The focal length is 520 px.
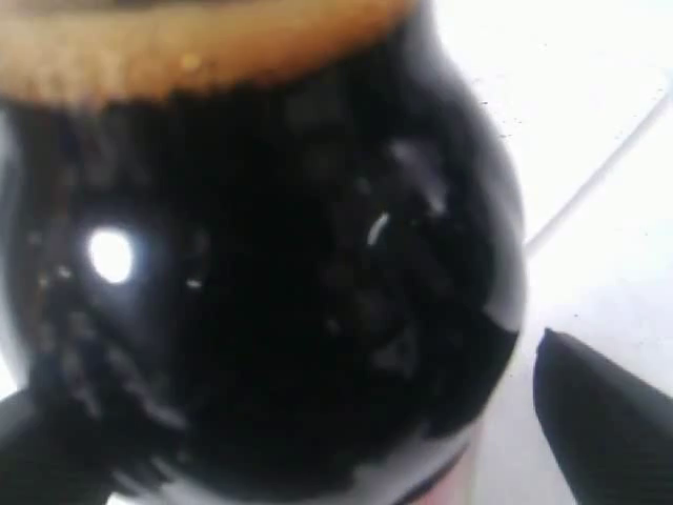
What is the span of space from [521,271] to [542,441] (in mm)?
89

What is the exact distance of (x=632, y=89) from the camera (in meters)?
0.369

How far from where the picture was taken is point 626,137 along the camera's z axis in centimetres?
33.0

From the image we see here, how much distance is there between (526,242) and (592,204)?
0.051 m

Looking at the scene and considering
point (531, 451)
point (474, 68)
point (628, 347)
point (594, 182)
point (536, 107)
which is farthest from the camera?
point (474, 68)

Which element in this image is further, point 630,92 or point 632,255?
point 630,92

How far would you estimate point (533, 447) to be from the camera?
0.193 metres

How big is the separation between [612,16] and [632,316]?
349 millimetres

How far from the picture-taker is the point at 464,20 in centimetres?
49.3

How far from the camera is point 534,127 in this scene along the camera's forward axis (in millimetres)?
349

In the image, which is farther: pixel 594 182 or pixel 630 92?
pixel 630 92

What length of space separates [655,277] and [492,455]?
0.398ft

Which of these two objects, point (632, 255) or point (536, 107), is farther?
point (536, 107)

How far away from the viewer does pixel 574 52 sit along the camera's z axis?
1.377 ft

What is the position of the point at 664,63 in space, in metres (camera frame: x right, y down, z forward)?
(0.249, -0.125, 0.396)

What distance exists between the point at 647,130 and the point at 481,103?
107mm

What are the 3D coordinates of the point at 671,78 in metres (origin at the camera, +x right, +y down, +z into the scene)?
(0.243, -0.109, 0.377)

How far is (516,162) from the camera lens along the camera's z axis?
322 mm

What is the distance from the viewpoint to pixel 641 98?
35.9 cm

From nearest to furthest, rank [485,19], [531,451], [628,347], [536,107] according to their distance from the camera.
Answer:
[531,451]
[628,347]
[536,107]
[485,19]

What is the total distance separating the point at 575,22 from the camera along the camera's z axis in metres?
0.466

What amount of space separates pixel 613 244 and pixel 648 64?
0.210 metres

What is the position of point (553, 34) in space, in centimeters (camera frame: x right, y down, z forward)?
(19.0, -16.9, 45.3)
